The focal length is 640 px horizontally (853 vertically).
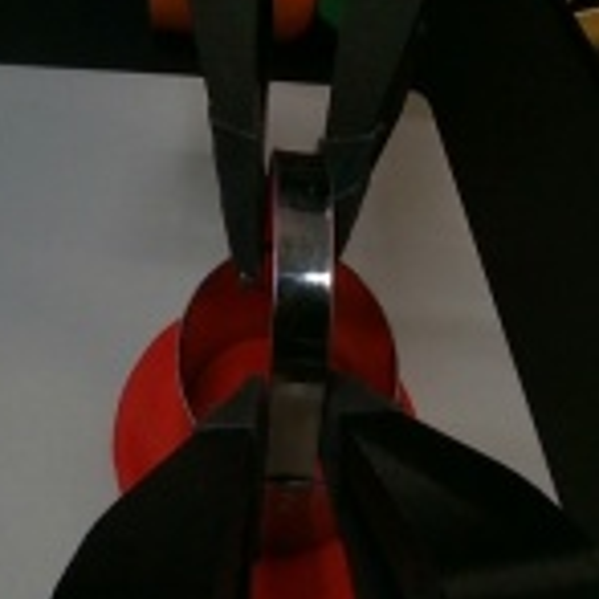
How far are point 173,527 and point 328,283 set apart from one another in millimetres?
53

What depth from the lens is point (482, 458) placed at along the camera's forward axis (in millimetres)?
100

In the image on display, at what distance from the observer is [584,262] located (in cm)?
26.1

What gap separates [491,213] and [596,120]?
0.298ft

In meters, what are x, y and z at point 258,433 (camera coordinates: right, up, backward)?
(-0.008, -0.020, -0.126)

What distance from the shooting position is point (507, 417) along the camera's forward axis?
21.5 cm

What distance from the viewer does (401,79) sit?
0.164 metres

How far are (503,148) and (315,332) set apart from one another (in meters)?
0.198

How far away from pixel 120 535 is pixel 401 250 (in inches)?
7.10

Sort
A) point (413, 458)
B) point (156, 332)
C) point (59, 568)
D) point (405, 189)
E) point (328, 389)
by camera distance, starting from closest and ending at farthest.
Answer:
1. point (413, 458)
2. point (328, 389)
3. point (59, 568)
4. point (156, 332)
5. point (405, 189)

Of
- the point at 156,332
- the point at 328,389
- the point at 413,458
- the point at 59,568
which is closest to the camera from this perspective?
the point at 413,458

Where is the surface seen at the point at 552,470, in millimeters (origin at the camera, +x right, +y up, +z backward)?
(81, -41, -207)

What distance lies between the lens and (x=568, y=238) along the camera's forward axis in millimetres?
268

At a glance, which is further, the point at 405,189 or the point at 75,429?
the point at 405,189

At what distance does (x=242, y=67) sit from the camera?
0.534ft

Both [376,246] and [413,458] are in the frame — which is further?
[376,246]

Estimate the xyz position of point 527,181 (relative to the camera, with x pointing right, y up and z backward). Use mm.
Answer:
(100, 39, -283)

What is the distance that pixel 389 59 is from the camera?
0.525ft

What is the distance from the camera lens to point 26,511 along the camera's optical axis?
0.172 metres

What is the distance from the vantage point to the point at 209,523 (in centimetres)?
8.7

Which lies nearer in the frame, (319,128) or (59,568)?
(59,568)

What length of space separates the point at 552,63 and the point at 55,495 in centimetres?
29.0

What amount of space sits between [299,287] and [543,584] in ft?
0.212
